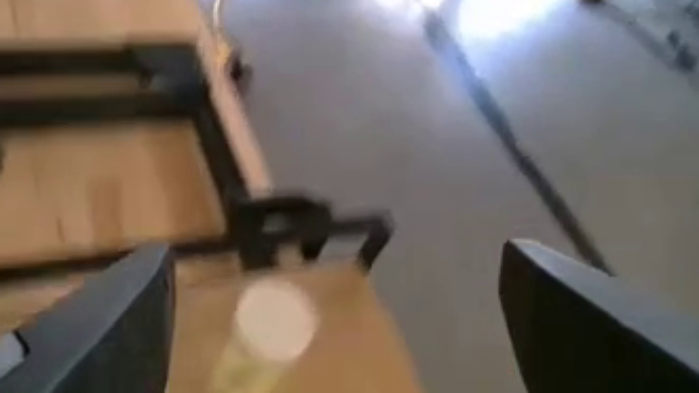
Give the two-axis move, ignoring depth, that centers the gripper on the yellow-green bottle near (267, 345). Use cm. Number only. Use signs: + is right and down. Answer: [-1.6, 7.7]
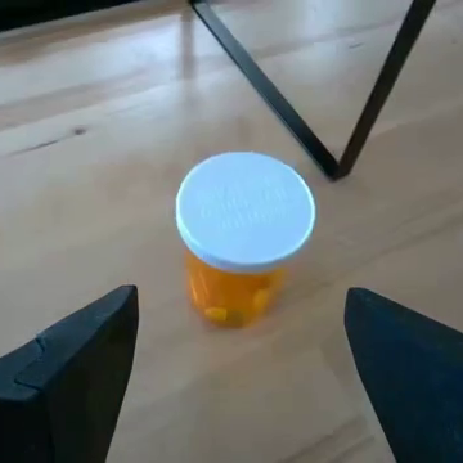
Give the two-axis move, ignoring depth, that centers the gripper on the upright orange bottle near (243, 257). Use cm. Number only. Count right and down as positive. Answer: [-0.1, -0.6]
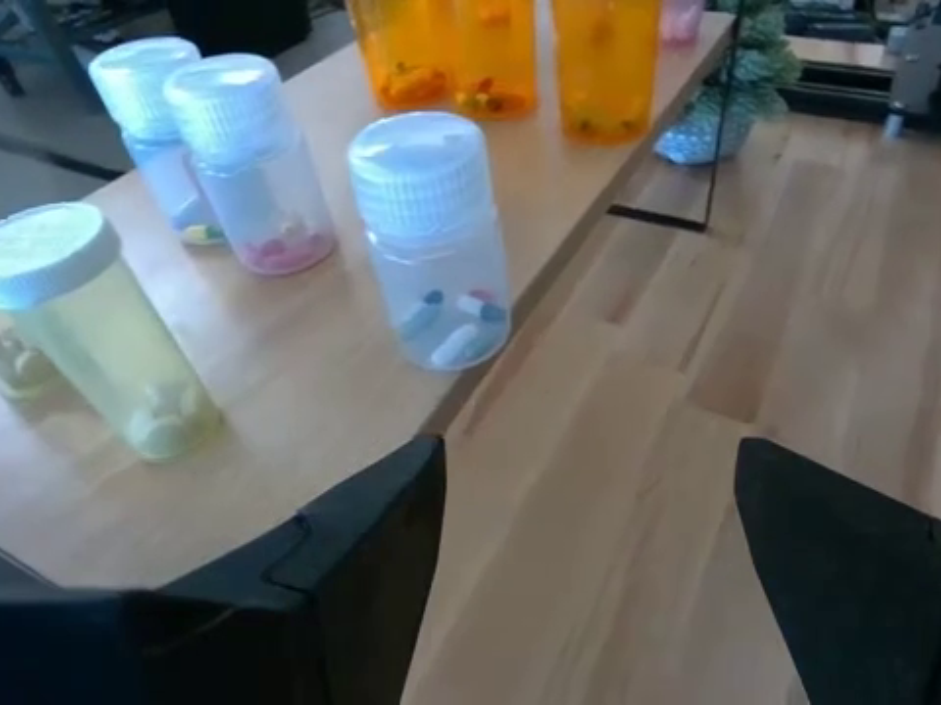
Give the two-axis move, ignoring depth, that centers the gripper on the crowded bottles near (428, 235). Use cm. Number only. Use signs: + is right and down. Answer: [-3.8, -3.1]
